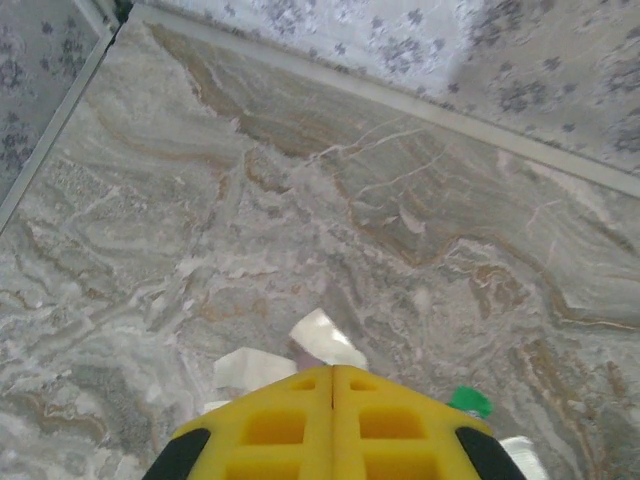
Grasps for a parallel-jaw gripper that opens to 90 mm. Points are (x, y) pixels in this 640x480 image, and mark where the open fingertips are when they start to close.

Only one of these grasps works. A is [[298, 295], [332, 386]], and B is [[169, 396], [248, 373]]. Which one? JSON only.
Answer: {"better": "A", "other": "misses"}

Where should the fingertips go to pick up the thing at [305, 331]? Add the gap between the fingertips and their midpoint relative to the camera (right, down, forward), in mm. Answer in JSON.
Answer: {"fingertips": [[291, 371], [351, 310]], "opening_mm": 36, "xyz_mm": [-1, 42, 164]}

